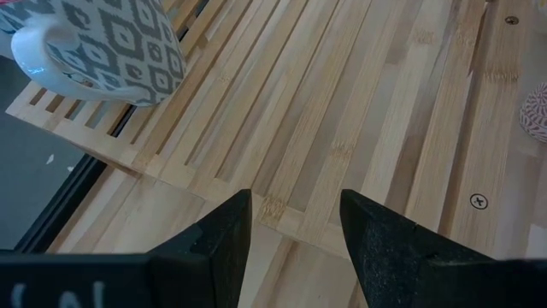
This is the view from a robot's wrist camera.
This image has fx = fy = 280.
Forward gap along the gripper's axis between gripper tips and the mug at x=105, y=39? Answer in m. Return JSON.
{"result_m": 0.078}
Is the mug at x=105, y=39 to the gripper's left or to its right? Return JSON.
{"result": "left"}
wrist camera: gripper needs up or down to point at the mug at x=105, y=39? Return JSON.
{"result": "up"}
